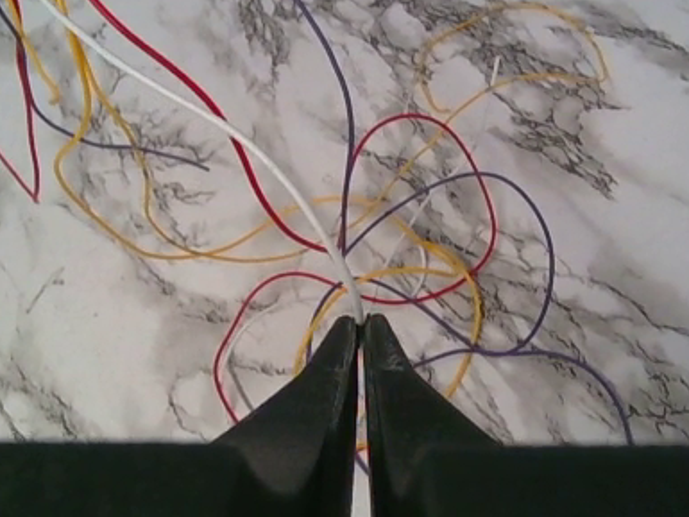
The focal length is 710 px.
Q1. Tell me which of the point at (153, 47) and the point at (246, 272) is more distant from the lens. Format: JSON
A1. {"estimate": "point at (153, 47)"}

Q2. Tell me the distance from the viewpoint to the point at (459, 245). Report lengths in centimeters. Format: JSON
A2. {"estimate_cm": 34.2}

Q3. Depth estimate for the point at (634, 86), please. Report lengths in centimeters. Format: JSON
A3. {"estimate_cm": 36.8}

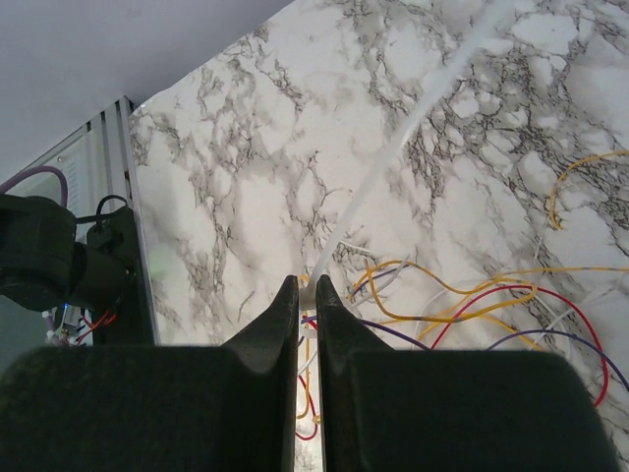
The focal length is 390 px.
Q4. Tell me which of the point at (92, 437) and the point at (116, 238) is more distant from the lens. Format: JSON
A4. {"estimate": "point at (116, 238)"}

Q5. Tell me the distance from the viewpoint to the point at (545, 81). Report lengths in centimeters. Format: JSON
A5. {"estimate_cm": 32.4}

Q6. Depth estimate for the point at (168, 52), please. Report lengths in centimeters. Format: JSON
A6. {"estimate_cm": 54.7}

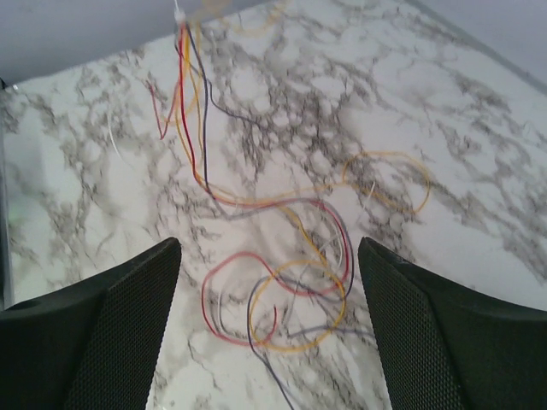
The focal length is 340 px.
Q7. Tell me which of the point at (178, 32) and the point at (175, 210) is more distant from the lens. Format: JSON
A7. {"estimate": "point at (178, 32)"}

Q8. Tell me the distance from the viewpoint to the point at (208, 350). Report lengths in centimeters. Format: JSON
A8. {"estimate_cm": 30.9}

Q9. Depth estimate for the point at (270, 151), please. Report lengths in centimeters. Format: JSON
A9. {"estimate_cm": 43.2}

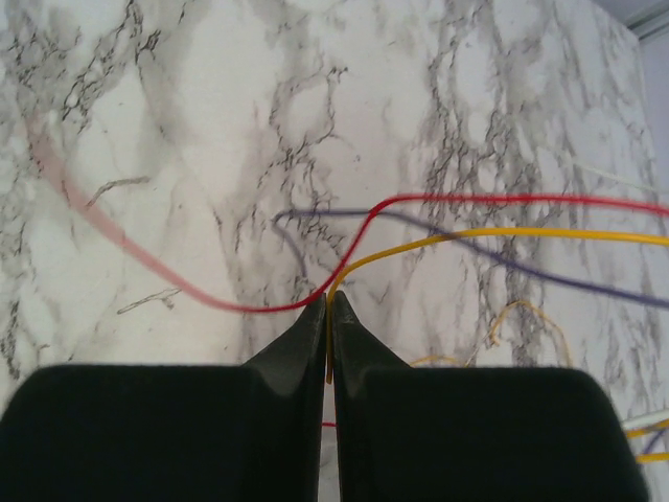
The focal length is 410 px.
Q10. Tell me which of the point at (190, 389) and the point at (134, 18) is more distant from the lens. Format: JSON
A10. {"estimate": "point at (134, 18)"}

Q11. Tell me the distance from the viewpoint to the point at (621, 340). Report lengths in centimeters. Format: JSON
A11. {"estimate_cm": 40.7}

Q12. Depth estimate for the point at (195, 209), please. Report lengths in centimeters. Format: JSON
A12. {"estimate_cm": 20.8}

